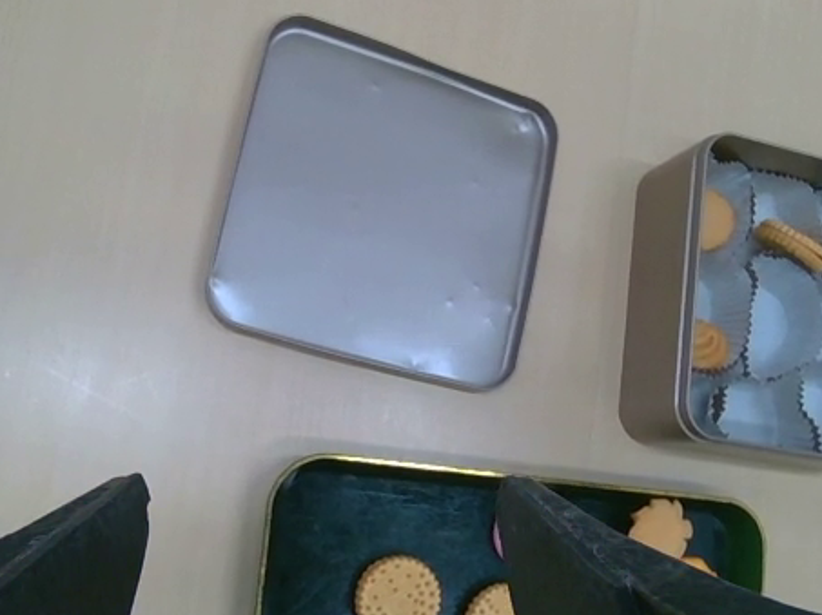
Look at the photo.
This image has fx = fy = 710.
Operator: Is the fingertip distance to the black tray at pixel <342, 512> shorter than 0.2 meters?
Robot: No.
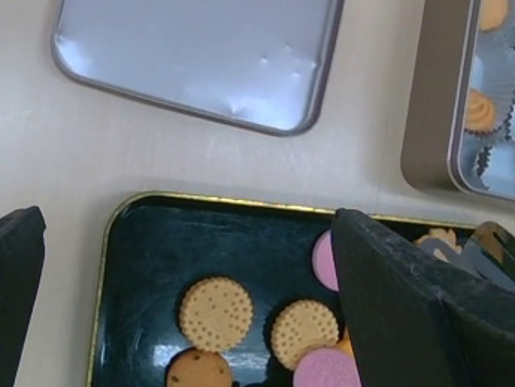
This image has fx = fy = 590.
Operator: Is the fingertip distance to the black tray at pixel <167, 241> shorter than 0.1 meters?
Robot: No.
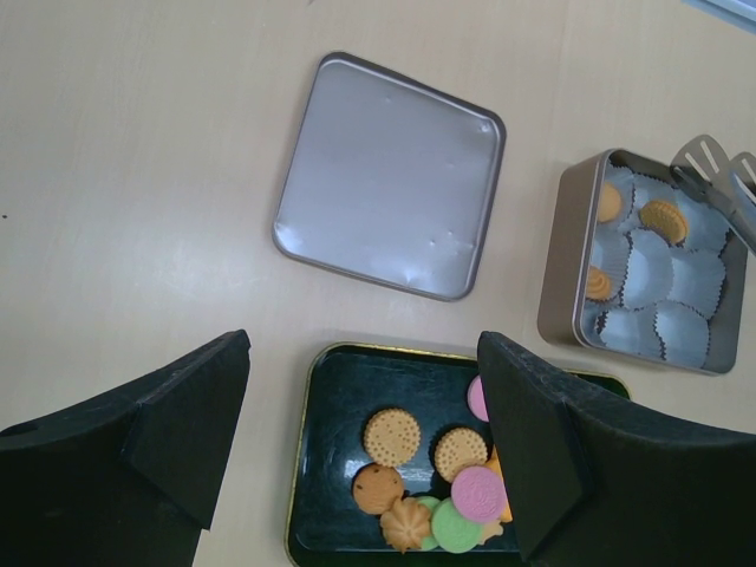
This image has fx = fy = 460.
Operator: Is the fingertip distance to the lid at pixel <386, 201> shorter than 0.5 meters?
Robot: Yes.
